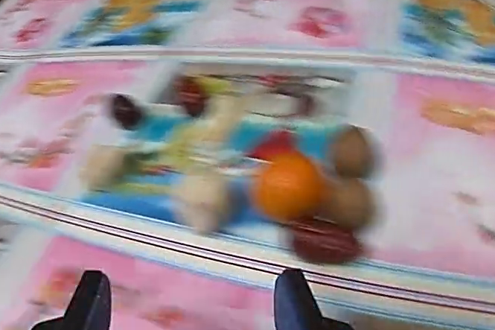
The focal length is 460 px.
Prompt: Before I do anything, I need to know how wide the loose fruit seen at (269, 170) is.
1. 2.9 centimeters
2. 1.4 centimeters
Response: 1

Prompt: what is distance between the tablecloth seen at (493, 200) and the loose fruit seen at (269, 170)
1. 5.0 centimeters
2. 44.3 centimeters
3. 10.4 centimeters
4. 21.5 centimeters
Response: 3

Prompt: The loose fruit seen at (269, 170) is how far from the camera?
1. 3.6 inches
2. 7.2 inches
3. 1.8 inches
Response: 2

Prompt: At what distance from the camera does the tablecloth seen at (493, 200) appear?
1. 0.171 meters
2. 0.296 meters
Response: 1

